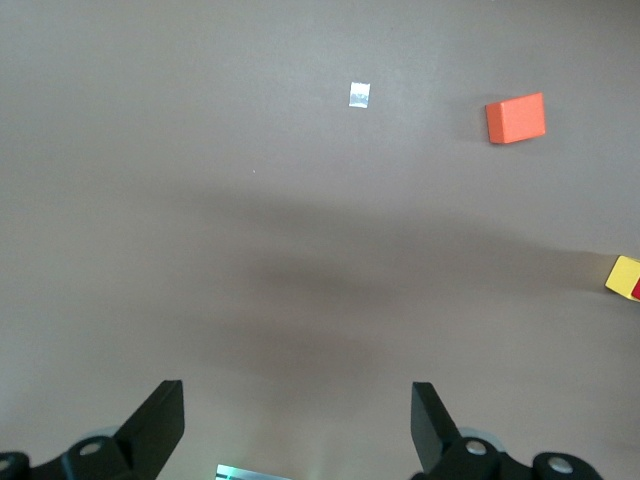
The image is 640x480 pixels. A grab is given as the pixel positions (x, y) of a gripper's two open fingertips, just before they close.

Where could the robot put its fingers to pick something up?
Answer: [[504, 152], [518, 84]]

